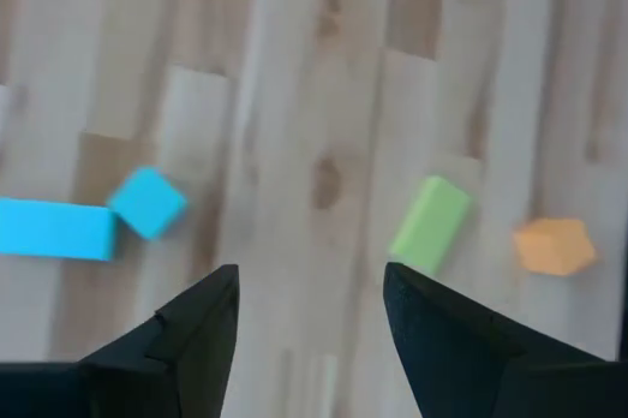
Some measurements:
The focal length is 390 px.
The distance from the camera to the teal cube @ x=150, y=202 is 20.4 centimetres.
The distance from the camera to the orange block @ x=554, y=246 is 25.6 centimetres.
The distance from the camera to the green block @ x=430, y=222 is 25.4 centimetres.
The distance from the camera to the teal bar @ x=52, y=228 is 20.8 centimetres.
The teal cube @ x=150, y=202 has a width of 3.3 centimetres.
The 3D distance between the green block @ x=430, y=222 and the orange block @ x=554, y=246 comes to 8.5 centimetres.
